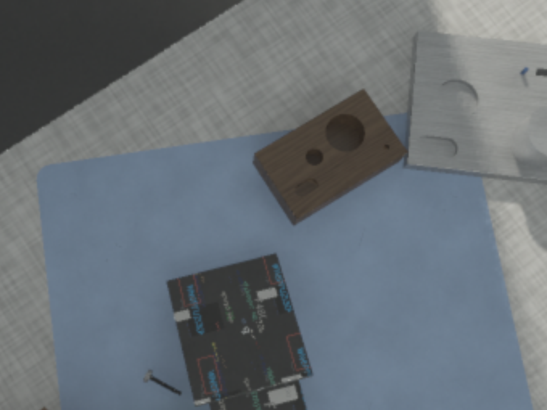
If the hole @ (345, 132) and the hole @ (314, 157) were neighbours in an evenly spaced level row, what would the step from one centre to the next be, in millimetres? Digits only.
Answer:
36
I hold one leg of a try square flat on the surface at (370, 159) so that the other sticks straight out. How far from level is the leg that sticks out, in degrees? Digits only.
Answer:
89
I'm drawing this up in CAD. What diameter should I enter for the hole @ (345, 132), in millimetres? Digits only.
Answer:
36
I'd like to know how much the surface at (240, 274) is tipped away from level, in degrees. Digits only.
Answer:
11
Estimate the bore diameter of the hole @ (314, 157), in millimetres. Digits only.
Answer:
16
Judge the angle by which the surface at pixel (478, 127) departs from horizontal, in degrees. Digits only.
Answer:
0
